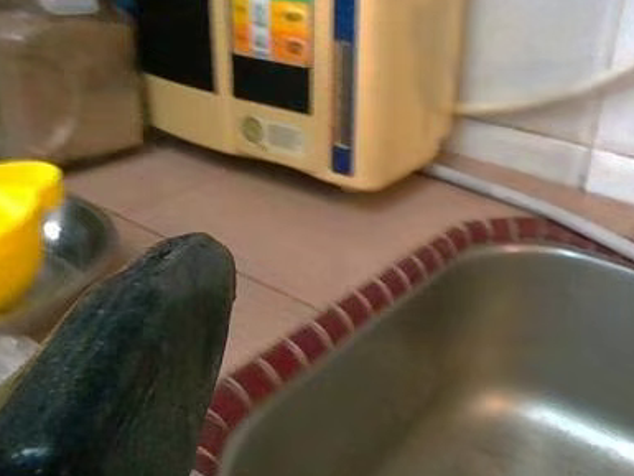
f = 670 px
**Farther one, pixel (173, 261) or pixel (244, 165)?**
pixel (244, 165)

**From pixel (478, 228), how far is pixel (540, 341)? I need it in cm. Just the number.**
9.5

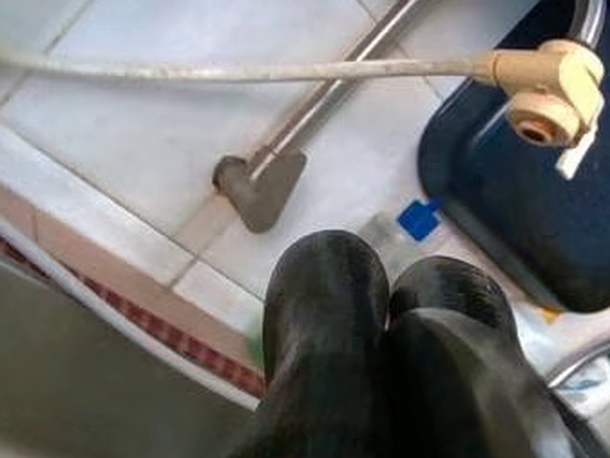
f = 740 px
**Farther one, pixel (457, 366) or pixel (245, 31)?**
pixel (245, 31)

**From pixel (487, 116), how far is pixel (411, 171)? I need it in cm. Just the number.**
8.7

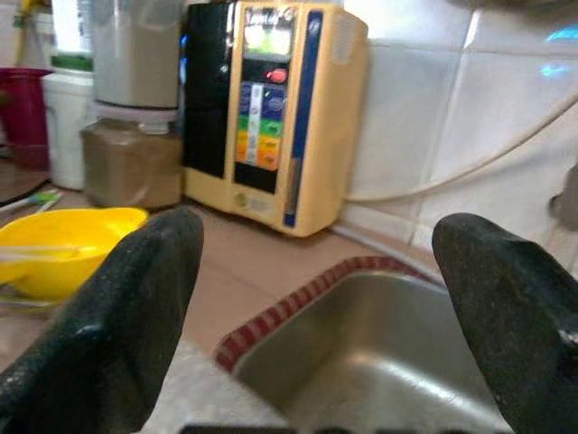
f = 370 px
**Farther one, pixel (547, 201) or pixel (165, 270)?**
pixel (547, 201)

**From pixel (321, 221), how far is pixel (547, 201)? I need it in cm. Just the number.**
27.7

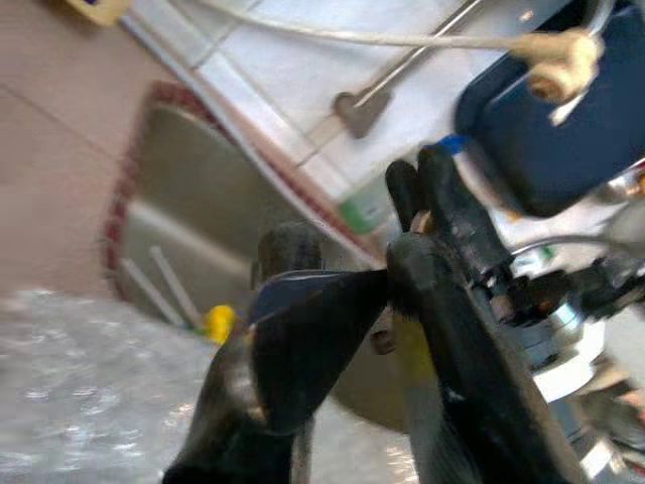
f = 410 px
**Farther one, pixel (345, 319) or pixel (512, 271)?**
pixel (512, 271)

**From pixel (512, 271), how far is pixel (362, 214)? I need it in cm. Just the number.**
42.6

